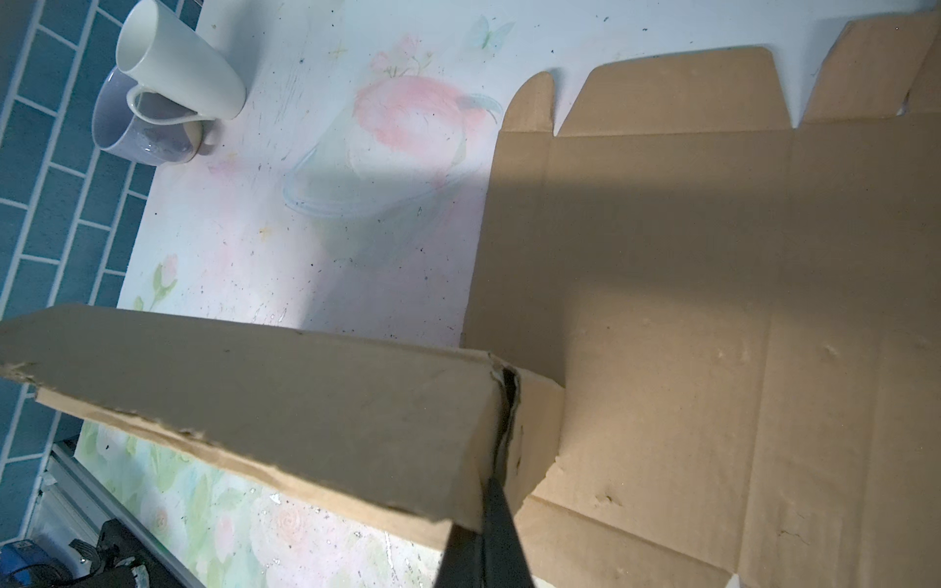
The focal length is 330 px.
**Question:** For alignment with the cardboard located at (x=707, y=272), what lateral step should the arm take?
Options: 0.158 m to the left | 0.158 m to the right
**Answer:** 0.158 m to the right

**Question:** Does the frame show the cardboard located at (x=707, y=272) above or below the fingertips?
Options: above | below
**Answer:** above

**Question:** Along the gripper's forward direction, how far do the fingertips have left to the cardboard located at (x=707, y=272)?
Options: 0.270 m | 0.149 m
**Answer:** 0.149 m

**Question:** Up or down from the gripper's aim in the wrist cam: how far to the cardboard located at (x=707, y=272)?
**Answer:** 0.006 m up.

